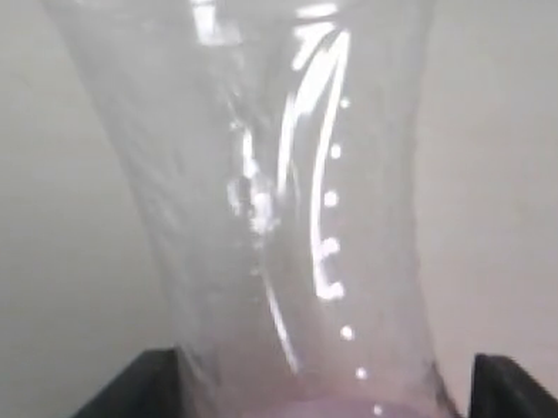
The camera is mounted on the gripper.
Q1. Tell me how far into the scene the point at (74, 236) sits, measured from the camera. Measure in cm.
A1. Roughly 18.9 cm.

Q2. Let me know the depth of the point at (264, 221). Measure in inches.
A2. Roughly 6.1 in.

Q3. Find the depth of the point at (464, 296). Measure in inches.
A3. Roughly 6.5 in.

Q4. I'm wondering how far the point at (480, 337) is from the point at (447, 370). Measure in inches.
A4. Roughly 0.5 in.

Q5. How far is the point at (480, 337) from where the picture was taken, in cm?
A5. Roughly 16.6 cm.

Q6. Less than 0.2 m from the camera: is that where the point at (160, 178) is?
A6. Yes.

